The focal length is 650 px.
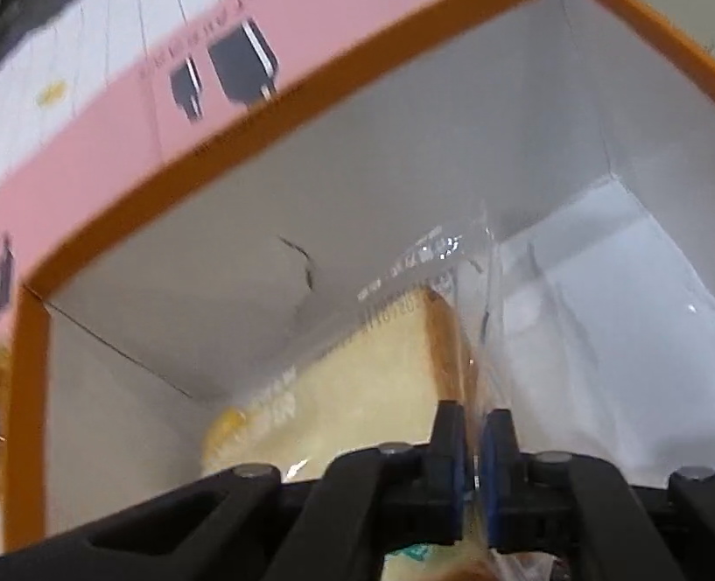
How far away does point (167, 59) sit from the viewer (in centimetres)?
54.2

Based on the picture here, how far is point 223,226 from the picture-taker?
220 mm

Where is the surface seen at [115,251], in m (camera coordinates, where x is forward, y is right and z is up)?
(0.216, -0.084, 0.013)

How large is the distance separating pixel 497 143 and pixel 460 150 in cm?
1.4

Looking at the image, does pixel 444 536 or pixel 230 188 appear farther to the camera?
pixel 230 188

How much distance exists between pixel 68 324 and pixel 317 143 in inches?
4.41

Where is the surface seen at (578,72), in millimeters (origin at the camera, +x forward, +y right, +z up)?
(205, 73, 74)

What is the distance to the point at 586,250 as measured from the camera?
24.3 centimetres

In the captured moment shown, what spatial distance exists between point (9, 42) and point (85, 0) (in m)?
2.543

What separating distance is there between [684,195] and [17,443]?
0.219m

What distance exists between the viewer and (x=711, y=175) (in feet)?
0.506

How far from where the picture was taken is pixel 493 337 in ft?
0.802

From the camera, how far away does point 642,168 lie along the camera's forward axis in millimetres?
211

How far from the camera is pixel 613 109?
0.202 metres

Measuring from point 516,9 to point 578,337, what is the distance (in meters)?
0.118

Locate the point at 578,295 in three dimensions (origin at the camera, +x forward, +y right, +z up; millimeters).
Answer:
(236, 82, -2)

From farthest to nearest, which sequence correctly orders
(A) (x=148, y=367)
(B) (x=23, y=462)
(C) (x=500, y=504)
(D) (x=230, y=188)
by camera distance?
(A) (x=148, y=367)
(D) (x=230, y=188)
(B) (x=23, y=462)
(C) (x=500, y=504)

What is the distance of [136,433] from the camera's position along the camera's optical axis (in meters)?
0.230

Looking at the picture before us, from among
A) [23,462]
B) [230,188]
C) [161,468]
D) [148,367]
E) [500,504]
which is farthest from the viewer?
[148,367]

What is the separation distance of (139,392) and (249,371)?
0.051 metres

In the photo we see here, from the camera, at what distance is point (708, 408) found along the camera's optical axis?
0.191m

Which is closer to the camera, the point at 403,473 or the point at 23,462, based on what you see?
the point at 403,473

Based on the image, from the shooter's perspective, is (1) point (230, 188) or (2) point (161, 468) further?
(2) point (161, 468)
